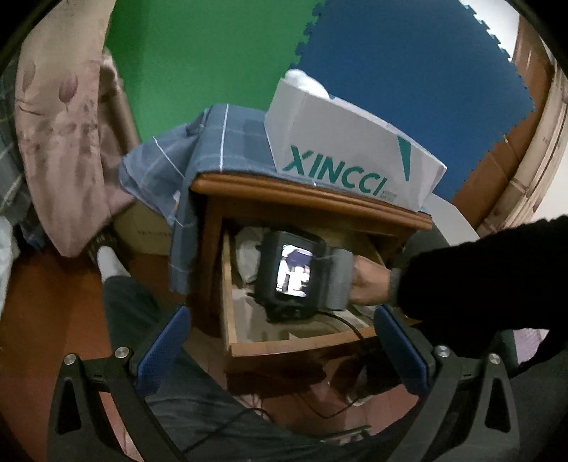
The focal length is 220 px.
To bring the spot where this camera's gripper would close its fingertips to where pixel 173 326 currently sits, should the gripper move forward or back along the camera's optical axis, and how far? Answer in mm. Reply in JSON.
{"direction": "back", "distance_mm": 44}

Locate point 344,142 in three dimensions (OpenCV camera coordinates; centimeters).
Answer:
(7.8, -12.5, 24.9)

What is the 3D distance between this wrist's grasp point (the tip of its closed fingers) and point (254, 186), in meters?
0.163

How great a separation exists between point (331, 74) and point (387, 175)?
1.389 feet

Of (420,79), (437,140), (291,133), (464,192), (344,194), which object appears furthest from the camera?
(464,192)

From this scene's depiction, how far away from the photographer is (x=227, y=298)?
0.981 feet

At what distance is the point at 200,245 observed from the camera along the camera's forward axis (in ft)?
1.152

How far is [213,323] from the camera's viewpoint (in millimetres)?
565

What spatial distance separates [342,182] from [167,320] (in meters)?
0.276

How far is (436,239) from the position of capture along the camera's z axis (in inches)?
17.95

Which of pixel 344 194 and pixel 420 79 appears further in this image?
pixel 420 79

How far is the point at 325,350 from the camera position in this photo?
25.5 centimetres

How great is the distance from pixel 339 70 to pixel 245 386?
2.967ft

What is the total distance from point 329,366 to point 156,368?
0.642 m

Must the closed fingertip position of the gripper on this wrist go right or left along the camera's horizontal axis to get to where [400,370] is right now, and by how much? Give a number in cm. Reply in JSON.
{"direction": "right", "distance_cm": 5.1}

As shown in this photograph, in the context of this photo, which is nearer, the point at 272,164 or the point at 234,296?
the point at 272,164

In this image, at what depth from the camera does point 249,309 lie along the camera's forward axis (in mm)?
371

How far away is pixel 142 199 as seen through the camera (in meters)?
0.483

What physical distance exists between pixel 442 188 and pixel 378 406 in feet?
3.027

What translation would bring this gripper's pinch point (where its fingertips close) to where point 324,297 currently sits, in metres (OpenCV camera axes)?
(0.053, 0.037, 0.140)

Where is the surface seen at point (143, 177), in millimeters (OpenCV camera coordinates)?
(-349, -161, 452)

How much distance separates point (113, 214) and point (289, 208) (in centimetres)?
48.3

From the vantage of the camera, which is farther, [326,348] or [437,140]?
[437,140]

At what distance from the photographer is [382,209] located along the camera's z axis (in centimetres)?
33.2

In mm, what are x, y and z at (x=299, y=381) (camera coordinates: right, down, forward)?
(48, 393, 523)

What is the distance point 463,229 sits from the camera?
1.918 ft

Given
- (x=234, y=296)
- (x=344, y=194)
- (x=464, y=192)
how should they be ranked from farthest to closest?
1. (x=464, y=192)
2. (x=234, y=296)
3. (x=344, y=194)
